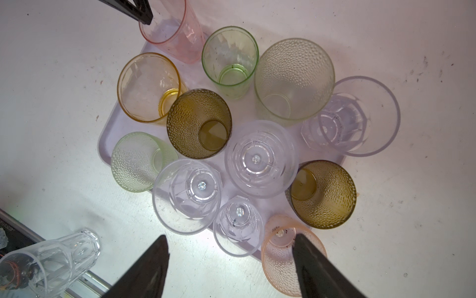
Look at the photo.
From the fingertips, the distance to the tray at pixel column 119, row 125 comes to 12.3 in.
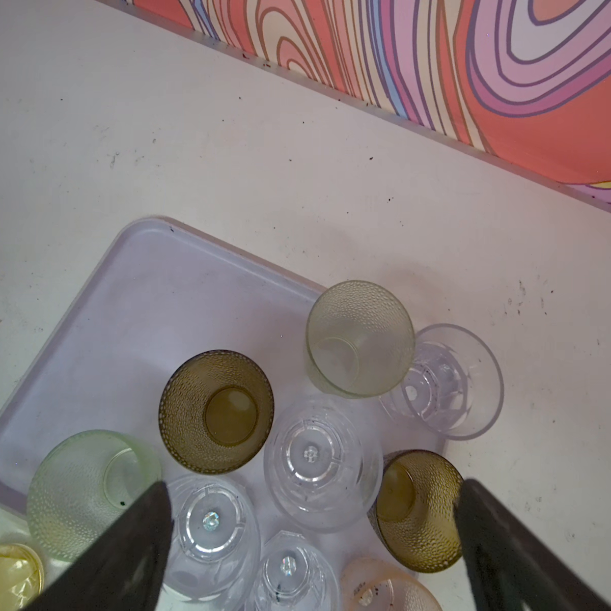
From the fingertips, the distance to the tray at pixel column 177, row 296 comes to 11.8 in.
